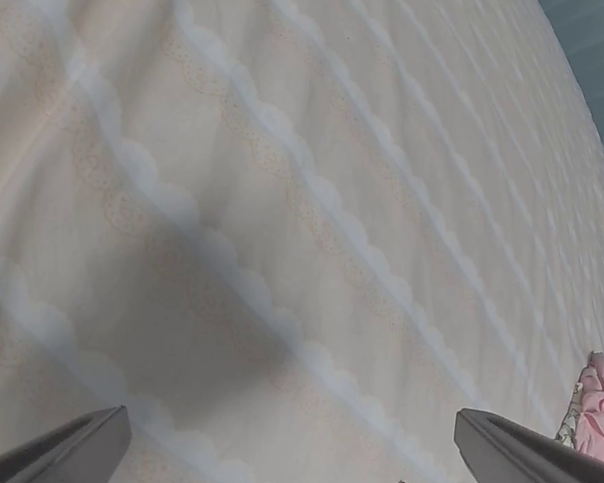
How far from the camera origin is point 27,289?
11.7 centimetres

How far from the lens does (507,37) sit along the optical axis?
48.7 centimetres

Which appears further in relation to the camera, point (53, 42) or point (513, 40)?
point (513, 40)

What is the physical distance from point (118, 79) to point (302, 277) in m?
0.137

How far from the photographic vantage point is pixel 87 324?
0.428 feet

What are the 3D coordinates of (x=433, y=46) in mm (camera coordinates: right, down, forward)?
(134, -197, 323)

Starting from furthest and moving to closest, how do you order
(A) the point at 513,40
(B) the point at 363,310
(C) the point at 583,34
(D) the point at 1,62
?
(C) the point at 583,34
(A) the point at 513,40
(B) the point at 363,310
(D) the point at 1,62

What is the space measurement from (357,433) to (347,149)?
0.600ft

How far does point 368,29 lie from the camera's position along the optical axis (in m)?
0.263

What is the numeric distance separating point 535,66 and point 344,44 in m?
0.540

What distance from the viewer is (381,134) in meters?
0.252

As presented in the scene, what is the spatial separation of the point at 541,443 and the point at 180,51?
21.1cm

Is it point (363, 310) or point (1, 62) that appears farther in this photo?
point (363, 310)

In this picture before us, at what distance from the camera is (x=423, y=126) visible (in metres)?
0.287

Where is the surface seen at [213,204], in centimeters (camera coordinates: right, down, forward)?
(-4.3, -1.8, 17.0)

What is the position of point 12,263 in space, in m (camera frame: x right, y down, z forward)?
(-0.111, 0.008, 0.112)

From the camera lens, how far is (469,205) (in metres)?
0.315

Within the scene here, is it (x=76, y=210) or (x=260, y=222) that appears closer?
(x=76, y=210)

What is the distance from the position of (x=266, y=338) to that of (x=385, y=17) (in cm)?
28.4

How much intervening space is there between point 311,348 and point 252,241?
6.9 cm

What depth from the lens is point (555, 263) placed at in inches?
17.67

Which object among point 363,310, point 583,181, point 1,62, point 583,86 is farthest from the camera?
point 583,86

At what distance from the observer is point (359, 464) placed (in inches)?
8.09
